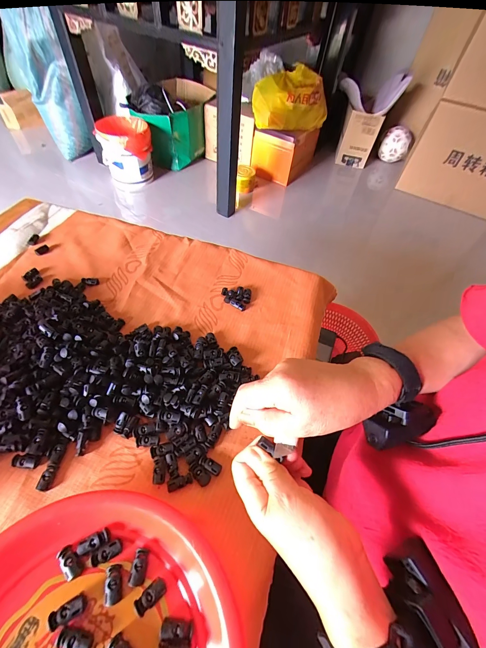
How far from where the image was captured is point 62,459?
32.4 cm

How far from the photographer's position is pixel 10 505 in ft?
0.979

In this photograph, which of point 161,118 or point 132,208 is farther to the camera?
point 132,208

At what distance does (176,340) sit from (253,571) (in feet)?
0.932

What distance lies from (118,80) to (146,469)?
2.013m

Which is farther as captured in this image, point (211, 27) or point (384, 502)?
point (211, 27)

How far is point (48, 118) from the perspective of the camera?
1532 millimetres

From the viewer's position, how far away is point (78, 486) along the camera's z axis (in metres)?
0.311

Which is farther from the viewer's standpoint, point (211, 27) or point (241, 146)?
point (241, 146)

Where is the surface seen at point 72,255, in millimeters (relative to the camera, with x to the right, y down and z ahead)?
(-320, -129, 527)

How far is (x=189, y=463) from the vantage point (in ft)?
1.073

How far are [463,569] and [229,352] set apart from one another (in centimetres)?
30.5

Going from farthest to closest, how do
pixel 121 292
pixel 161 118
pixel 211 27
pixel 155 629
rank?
pixel 161 118 → pixel 211 27 → pixel 121 292 → pixel 155 629

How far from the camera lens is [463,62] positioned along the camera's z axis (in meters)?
1.431

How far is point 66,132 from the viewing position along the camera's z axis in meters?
1.573

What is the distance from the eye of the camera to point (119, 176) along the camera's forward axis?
1489mm

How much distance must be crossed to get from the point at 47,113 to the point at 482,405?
7.068 feet

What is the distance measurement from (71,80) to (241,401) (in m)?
1.857

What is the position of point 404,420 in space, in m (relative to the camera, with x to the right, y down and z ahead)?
(0.159, 0.095, 0.277)

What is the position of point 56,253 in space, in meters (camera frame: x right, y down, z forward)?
(-0.349, -0.131, 0.525)

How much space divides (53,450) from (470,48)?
224.2cm

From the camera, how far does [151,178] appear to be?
155.1 cm

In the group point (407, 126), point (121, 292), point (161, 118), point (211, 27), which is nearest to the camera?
point (121, 292)
